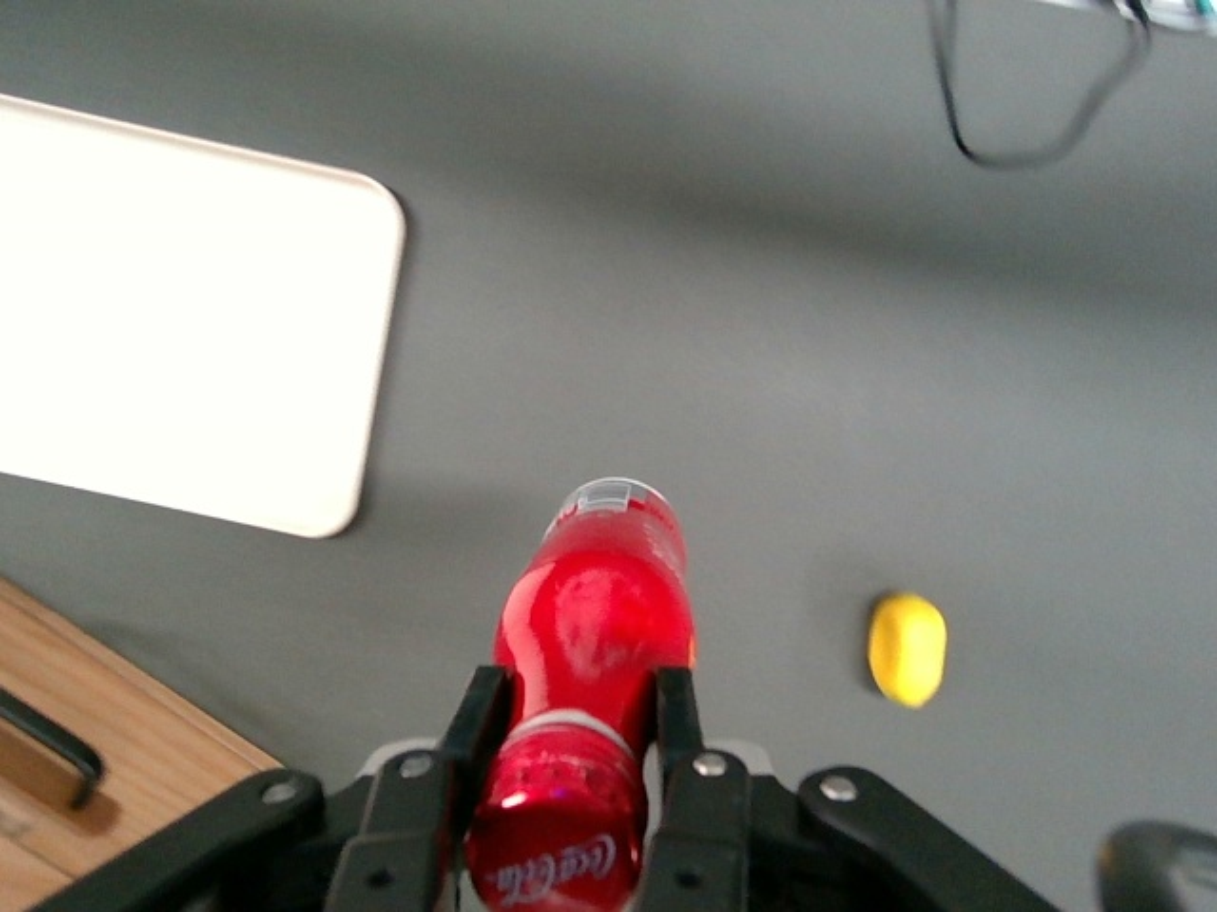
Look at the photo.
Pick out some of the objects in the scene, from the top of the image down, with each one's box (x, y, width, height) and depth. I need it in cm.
- white rectangular tray: [0, 97, 405, 441]; 53.4 cm
- wooden drawer box: [0, 580, 280, 332]; 51.8 cm
- yellow object: [869, 593, 78, 116]; 53.8 cm

